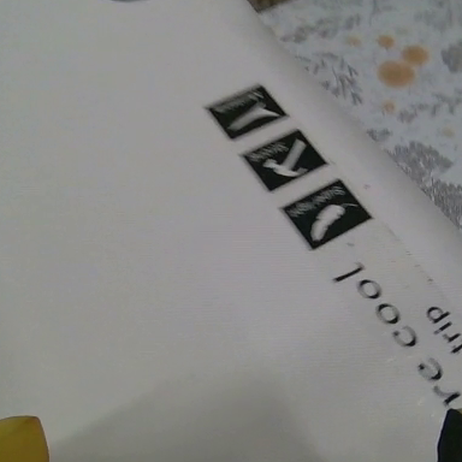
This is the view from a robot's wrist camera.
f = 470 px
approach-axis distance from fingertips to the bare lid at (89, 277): 71 mm
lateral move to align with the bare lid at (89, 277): Left 52 mm
